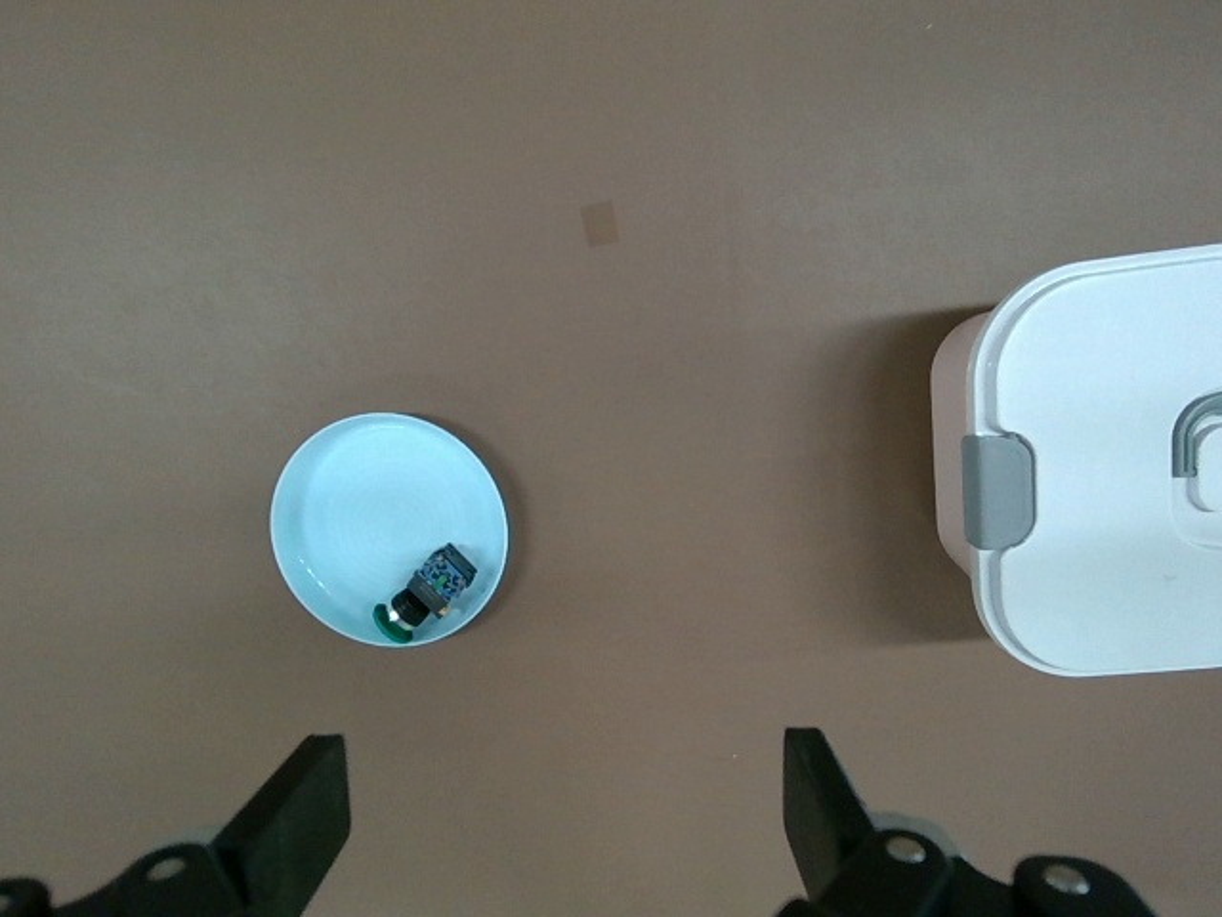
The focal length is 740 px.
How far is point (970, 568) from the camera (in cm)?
43.2
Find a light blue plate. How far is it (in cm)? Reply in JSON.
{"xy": [379, 488], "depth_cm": 57.7}
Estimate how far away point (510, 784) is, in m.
0.618
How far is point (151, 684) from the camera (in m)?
0.617
